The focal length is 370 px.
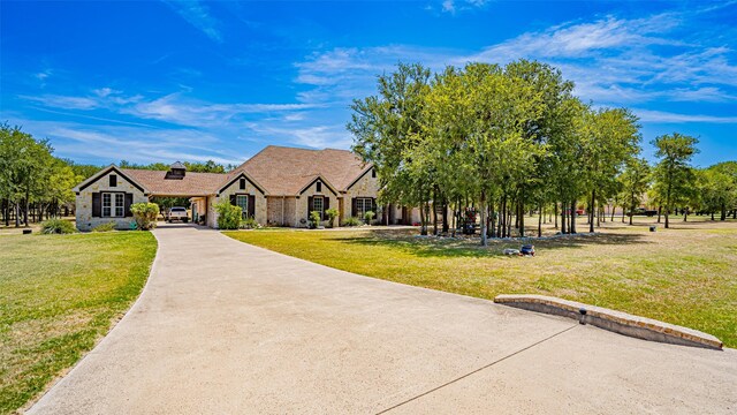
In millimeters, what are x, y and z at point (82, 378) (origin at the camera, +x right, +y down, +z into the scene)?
(-3275, 1957, 4223)

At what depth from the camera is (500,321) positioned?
648 cm

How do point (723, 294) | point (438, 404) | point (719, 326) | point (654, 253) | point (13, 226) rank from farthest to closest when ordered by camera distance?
point (13, 226) → point (654, 253) → point (723, 294) → point (719, 326) → point (438, 404)

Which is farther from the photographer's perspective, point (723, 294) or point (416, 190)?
point (416, 190)

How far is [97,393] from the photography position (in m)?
3.90

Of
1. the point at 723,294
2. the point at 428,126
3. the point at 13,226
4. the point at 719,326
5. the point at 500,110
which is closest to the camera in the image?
the point at 719,326

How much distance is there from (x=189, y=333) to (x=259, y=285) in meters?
3.41

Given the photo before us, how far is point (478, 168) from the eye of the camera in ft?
61.8

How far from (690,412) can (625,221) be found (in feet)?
197

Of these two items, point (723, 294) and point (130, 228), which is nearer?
point (723, 294)

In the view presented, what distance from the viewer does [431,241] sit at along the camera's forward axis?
71.7ft

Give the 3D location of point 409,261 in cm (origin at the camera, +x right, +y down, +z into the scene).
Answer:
(152, 199, 1369)

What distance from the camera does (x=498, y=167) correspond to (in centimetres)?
1820

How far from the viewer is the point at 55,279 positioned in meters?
9.52

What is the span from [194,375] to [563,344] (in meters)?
5.07

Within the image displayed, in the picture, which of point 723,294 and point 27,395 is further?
point 723,294

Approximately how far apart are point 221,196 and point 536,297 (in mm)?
28515

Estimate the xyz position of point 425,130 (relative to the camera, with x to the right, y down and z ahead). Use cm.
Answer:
(347, -466, 2245)

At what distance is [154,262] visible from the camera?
12703 mm

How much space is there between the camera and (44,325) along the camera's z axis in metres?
6.05

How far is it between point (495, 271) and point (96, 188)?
97.4 feet

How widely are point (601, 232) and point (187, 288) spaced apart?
3290cm

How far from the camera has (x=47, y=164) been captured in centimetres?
4053
